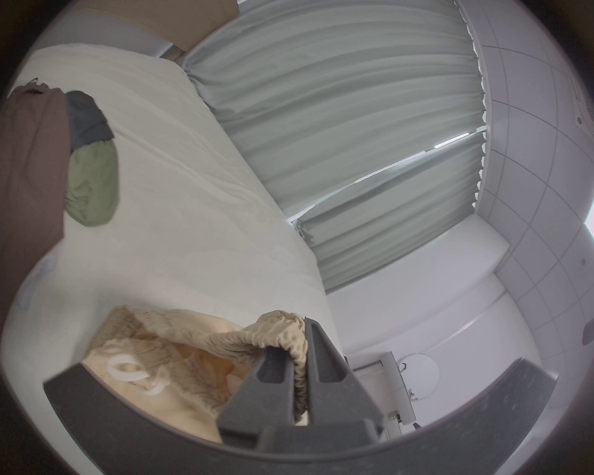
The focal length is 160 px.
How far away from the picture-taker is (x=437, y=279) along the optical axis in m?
1.64

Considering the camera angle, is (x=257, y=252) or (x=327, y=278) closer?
(x=257, y=252)

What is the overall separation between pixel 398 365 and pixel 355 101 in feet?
9.86

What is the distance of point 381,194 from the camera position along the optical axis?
1.30 metres

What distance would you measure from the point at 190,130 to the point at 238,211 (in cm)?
37.7

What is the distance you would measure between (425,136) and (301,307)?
64.79 inches

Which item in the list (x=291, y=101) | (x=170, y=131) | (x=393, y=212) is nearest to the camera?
(x=170, y=131)

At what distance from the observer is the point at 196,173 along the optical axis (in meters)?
0.43

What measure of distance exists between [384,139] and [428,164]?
583 mm

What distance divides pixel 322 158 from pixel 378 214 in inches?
30.99

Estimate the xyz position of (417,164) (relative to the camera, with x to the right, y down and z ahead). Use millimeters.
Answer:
(1095, -663, 1169)

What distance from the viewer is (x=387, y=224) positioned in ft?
5.18

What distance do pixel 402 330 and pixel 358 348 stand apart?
0.68m

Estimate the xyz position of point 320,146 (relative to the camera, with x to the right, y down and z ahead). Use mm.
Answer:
(165, -642, 1029)

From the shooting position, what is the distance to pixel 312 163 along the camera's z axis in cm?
111.0

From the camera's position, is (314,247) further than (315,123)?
Yes

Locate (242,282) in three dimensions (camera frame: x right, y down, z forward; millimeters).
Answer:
(-151, 123, 424)

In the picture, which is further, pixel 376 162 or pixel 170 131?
pixel 376 162

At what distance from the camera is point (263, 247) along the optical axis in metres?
0.65

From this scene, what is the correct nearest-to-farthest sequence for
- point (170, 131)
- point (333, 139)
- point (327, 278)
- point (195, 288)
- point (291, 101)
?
point (195, 288) → point (170, 131) → point (291, 101) → point (333, 139) → point (327, 278)

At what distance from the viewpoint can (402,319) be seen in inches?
65.42

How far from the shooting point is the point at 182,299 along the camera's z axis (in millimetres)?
238

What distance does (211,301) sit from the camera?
295 millimetres
